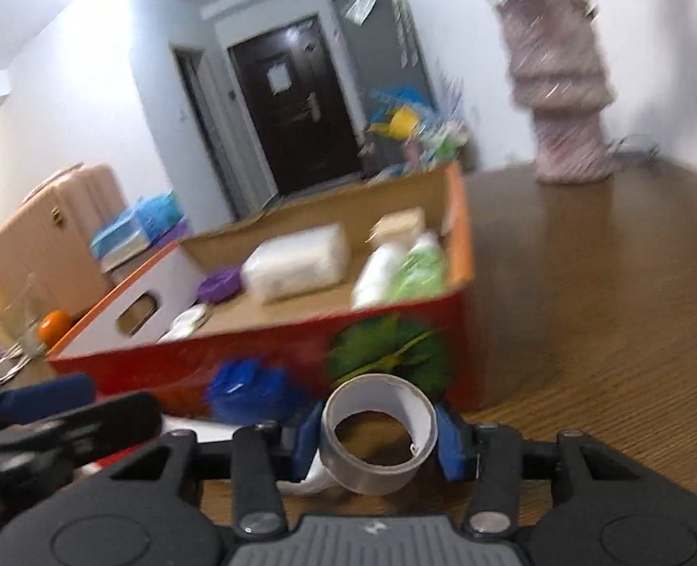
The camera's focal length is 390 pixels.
### Depth to the pink suitcase at column 55, row 235, please.
48.4 centimeters

### What's the camera's distance to pixel column 226, row 57?
403.6 centimeters

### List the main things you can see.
Gripper, roll of tape, cardboard box with items inside, blue object, small orange object, pinkish case, pink wrapped object, table, dark door

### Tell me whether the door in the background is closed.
Yes, it looks closed.

### What is the distance between the camera and pixel column 112, row 551?
4.0 centimeters

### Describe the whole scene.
A black gripper with blue pads holds a roll of tape above a brown wooden table. Behind it is an open red cardboard box with white, purple and green items inside, with a pinkish case to the left and a pink wrapped object to the right. White walls and a dark door are in the background.

### How far do you reckon pixel column 226, row 57 is from the pink suitcase at column 55, row 235?
457.5 centimeters

